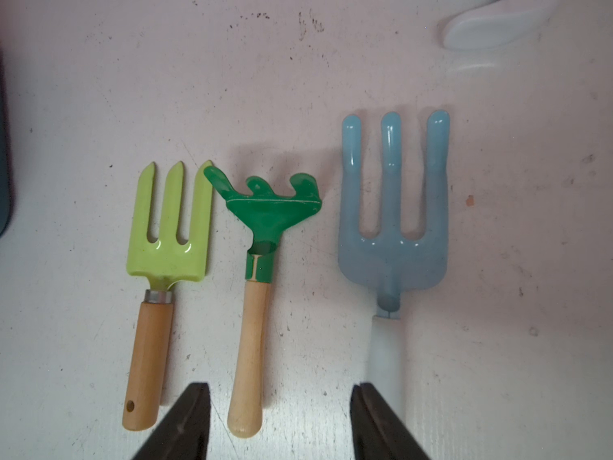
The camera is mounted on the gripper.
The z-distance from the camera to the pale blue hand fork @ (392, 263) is 170 mm.
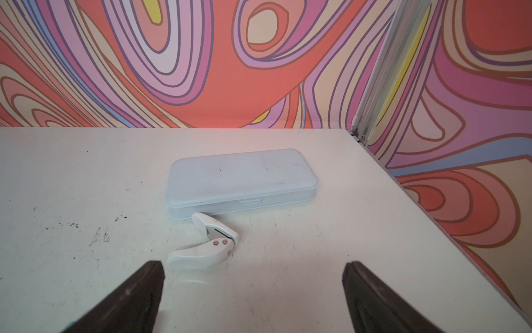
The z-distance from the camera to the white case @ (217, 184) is 239 mm.
